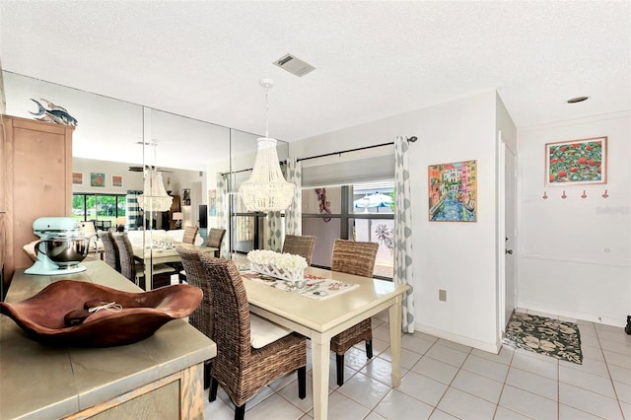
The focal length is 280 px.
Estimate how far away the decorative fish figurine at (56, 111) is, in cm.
211.7
